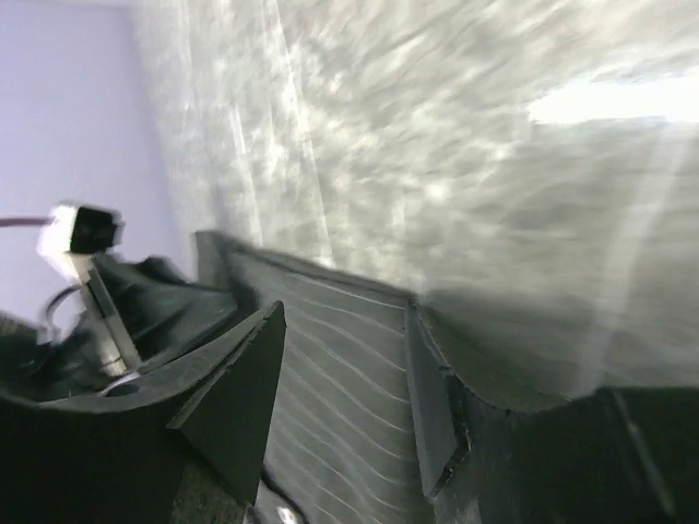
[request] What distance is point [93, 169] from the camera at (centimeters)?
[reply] It's about 65.5 centimeters away.
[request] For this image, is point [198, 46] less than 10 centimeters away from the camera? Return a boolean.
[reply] False
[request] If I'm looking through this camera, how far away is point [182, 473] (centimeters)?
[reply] Roughly 6.7 centimeters.
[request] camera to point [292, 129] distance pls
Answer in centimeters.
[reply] Looks like 20.5 centimeters.
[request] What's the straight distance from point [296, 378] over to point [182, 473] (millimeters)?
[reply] It's about 198 millimeters.
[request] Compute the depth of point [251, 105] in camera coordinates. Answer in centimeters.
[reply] That's 24.5 centimeters.
